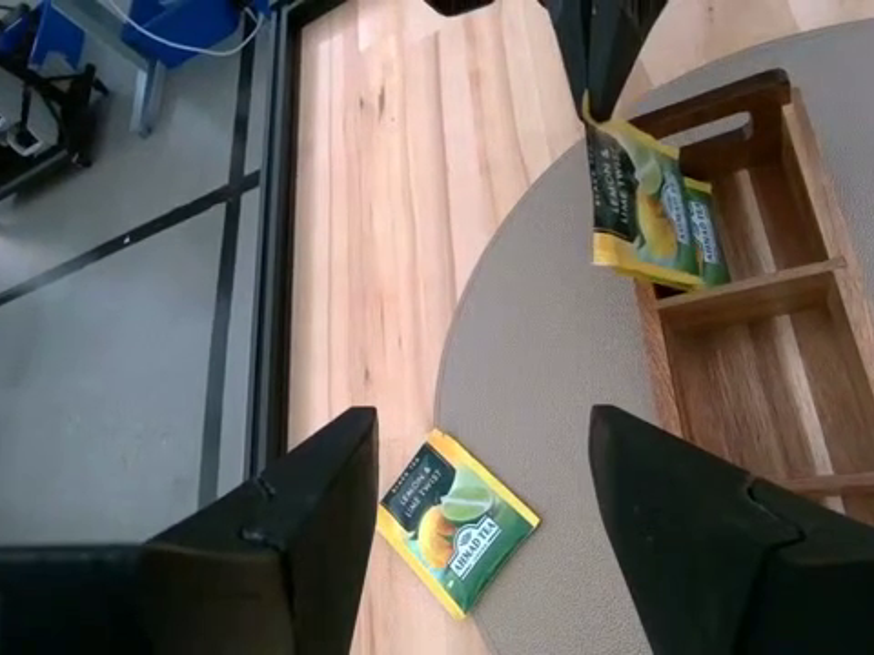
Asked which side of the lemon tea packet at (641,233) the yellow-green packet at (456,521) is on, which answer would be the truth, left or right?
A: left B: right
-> A
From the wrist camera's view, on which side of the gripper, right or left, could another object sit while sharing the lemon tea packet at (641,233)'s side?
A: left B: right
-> B
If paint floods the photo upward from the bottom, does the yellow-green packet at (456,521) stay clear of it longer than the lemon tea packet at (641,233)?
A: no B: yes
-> A
